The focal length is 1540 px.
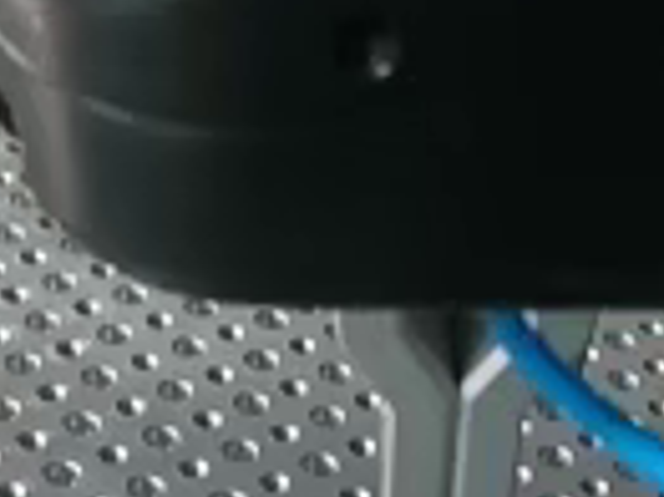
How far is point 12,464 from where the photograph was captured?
0.362 metres

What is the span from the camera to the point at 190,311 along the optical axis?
427 millimetres

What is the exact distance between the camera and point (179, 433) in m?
0.381

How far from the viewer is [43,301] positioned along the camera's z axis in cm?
42.2

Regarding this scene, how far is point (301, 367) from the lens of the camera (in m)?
0.412

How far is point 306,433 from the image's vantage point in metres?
0.388
